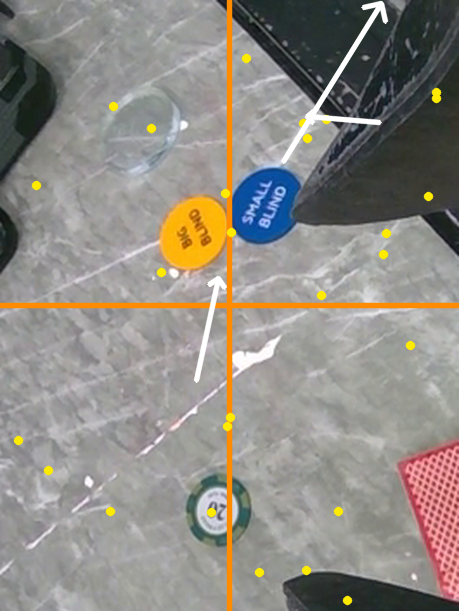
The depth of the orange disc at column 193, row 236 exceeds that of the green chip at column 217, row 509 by 6.6 centimeters.
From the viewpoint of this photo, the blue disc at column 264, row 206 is 46.2 centimeters away.
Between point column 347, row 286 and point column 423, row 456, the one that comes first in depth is point column 423, row 456.
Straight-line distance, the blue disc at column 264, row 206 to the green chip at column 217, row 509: 18.3 centimeters.
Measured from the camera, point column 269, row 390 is 42.5 centimeters away.
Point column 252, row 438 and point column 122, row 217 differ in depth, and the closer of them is point column 252, row 438.
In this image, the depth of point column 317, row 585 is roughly 13.8 centimeters.
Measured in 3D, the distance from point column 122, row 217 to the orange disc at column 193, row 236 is 6.4 centimeters.
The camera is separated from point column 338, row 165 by 11.4 centimeters.
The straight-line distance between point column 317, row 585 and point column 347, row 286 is 29.6 centimeters.
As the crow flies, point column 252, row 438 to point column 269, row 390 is 2.9 centimeters.
